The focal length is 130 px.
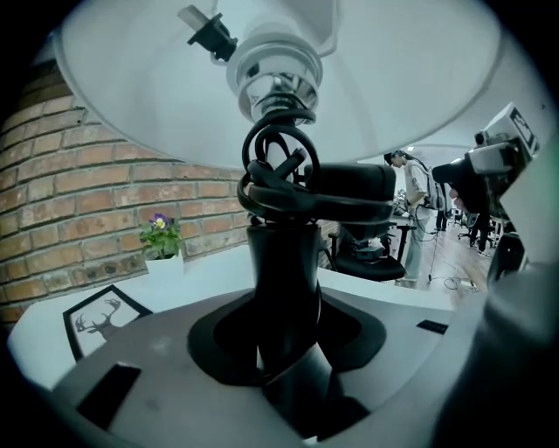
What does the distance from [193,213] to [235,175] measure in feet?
0.663

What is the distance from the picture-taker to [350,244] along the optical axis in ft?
3.759

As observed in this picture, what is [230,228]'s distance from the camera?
0.458 m

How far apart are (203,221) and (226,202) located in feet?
0.339

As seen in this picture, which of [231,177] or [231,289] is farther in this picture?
[231,177]

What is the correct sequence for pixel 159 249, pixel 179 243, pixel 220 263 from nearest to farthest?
pixel 159 249, pixel 179 243, pixel 220 263

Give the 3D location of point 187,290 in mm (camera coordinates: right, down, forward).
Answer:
(-197, 143, 227)

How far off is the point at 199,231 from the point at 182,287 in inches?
7.37

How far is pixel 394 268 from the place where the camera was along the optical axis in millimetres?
681

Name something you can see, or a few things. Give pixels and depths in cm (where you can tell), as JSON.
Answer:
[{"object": "black stem", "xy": [285, 280], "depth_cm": 6.5}, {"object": "wide white shade", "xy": [175, 92]}, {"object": "small potted flower", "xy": [162, 241], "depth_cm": 21.0}]

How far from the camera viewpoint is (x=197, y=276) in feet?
0.926

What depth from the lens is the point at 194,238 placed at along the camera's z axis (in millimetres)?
365

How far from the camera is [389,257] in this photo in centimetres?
85.2

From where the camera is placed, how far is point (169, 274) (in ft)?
0.740

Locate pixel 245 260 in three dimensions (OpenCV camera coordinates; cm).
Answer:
(-10.6, 11.3, 38.4)

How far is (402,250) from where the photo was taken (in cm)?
77.5

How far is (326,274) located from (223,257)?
12.17 inches

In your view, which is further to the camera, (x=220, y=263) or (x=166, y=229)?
(x=220, y=263)
